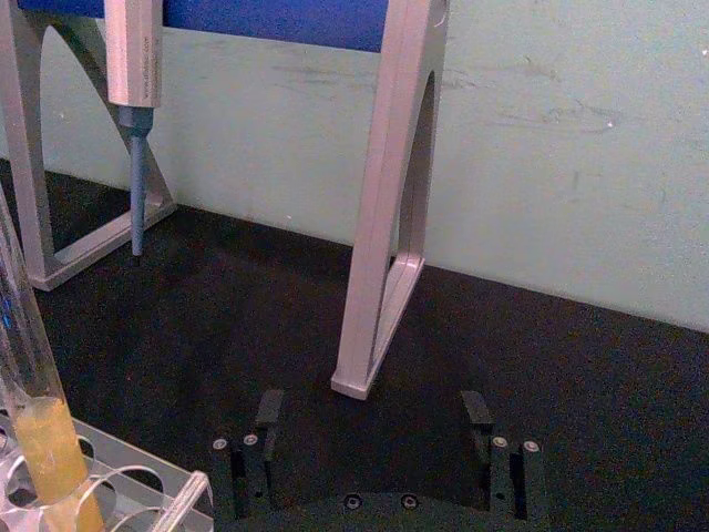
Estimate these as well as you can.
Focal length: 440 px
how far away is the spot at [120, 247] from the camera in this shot ~42.0 centimetres
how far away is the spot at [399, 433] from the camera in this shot ~27.3 centimetres
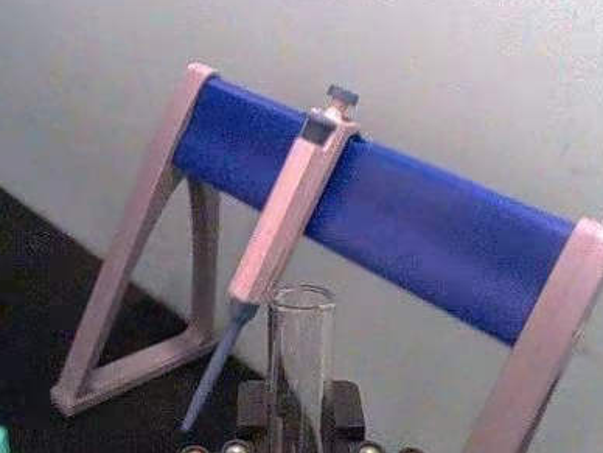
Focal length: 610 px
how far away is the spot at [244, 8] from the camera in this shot ~52.2 centimetres
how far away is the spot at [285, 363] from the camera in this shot ~14.2 centimetres
